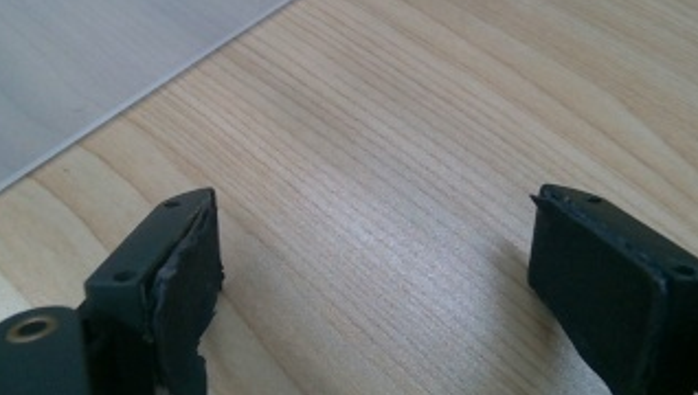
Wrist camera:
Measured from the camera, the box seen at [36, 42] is 14 cm away.
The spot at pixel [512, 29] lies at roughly 14 cm from the camera.
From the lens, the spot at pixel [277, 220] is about 11 cm away.
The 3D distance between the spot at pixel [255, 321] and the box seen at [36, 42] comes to 11 cm.
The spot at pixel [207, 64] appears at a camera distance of 14 cm.
